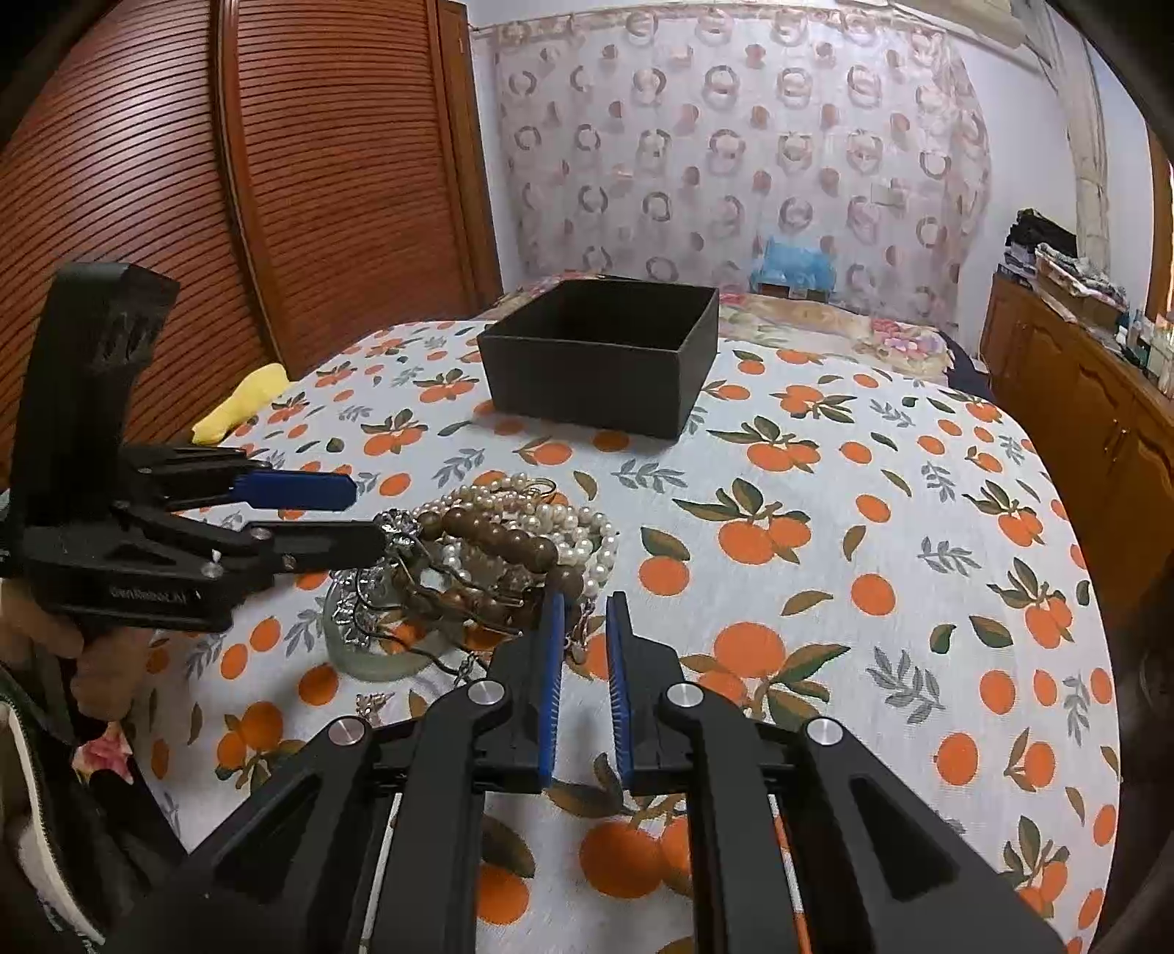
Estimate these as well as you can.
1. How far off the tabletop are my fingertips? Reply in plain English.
The tips are 0.04 m up.
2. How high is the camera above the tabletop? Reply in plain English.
It's 0.15 m up.
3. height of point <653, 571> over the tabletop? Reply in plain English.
It's 0.00 m up.
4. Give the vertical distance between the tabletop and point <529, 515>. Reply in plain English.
It's 0.03 m up.
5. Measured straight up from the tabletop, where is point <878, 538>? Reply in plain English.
It's 0.00 m up.
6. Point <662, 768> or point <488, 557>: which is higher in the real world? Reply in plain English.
It's point <662, 768>.
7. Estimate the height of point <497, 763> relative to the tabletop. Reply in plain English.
Its height is 0.08 m.
